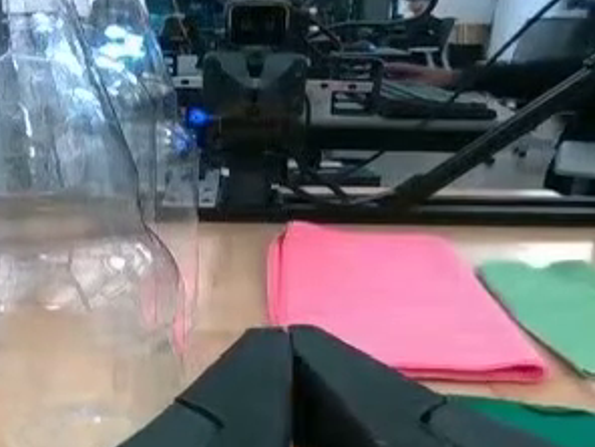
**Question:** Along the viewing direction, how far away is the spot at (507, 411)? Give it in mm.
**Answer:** 382 millimetres

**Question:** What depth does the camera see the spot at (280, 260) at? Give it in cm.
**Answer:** 58.0 centimetres

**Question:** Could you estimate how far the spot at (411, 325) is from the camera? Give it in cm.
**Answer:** 48.0 centimetres

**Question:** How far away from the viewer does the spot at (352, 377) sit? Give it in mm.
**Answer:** 80 millimetres

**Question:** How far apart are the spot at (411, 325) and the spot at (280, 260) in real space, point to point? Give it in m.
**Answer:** 0.145 metres

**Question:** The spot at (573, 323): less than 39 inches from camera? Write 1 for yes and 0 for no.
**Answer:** 1

